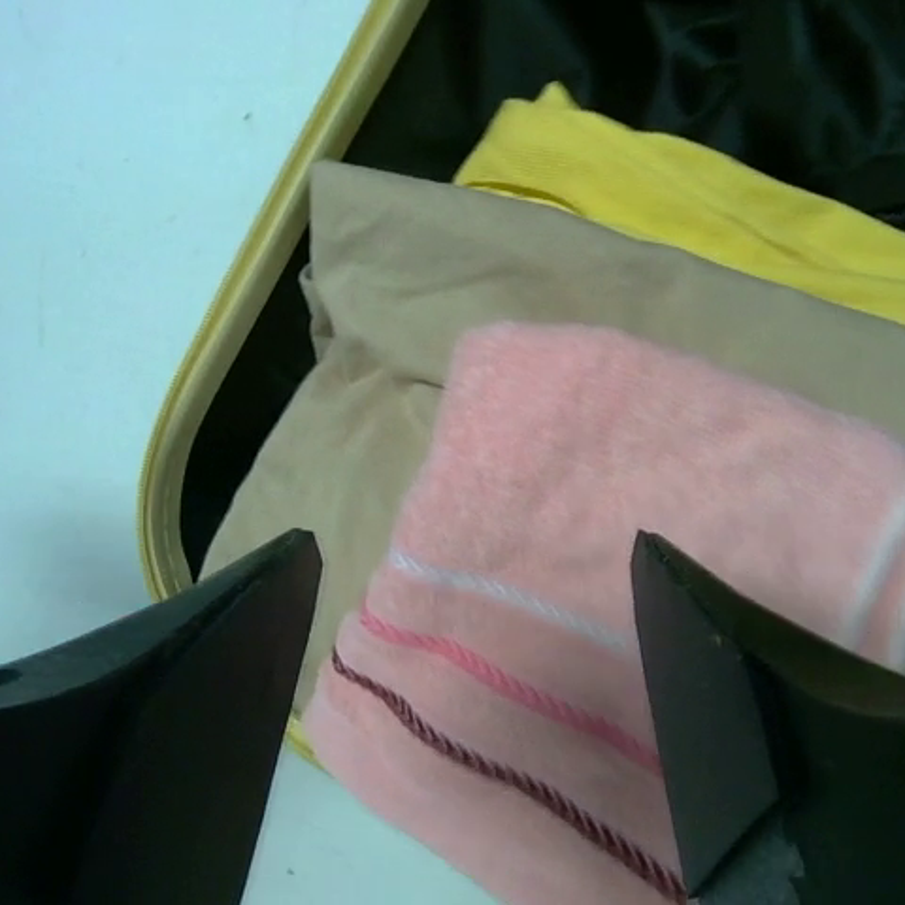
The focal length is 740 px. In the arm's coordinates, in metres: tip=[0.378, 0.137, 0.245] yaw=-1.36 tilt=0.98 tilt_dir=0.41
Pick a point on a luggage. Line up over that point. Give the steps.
Luggage: pixel (855, 98)
Going straight down, the gripper lands at: (568, 534)
Gap right in the picture ≈ 0.110 m
Gap up in the picture ≈ 0.196 m
Picture right, in the arm's axes = (cos(yaw), sin(yaw)) = (cos(-1.36), sin(-1.36)) = (0.209, -0.978)
Picture up, in the arm's axes = (-sin(yaw), cos(yaw)) = (0.978, 0.209)
Move = gap right · picture right + gap up · picture up = 0.110 · (0.209, -0.978) + 0.196 · (0.978, 0.209) = (0.215, -0.067) m
New position = tip + move = (0.378, 0.137) + (0.215, -0.067) = (0.593, 0.070) m
Length of the move = √(0.215² + (-0.067)²) = 0.225 m
Lined up before the move (within 0.02 m)? 0.225 ≥ 0.02, so no
